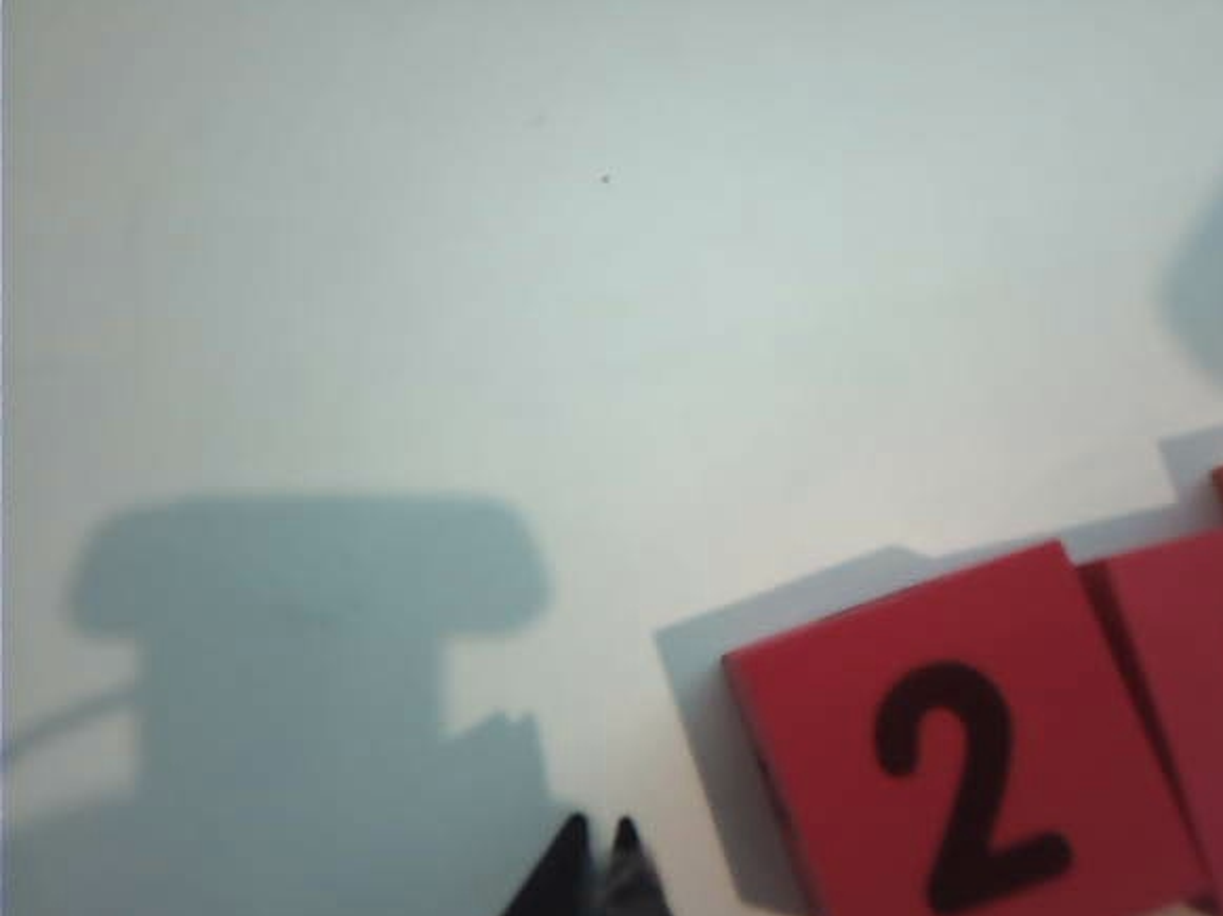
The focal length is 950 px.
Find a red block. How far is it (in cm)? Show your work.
Position in the image: (960, 765)
Opposite edges: (789, 837), (1137, 712)
Size in pixels = √((1137 − 789)² + (837 − 712)²) = 370 px
Physical size ≈ 5.3 cm
Distance = focal length × physical size ÷ size in pixels = 950 × 5.3 ÷ 370 = 13.6 cm
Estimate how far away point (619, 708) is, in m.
0.185
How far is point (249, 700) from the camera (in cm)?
18.5
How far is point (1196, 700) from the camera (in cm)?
13.7
